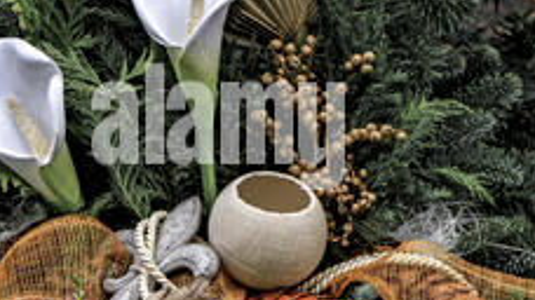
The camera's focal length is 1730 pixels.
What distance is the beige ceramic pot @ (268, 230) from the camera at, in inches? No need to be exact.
47

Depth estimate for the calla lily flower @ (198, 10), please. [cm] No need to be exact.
121

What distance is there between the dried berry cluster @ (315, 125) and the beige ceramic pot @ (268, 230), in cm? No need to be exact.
12

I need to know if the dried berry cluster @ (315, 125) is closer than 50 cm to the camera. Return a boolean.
False

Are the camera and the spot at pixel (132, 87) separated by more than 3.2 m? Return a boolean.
False

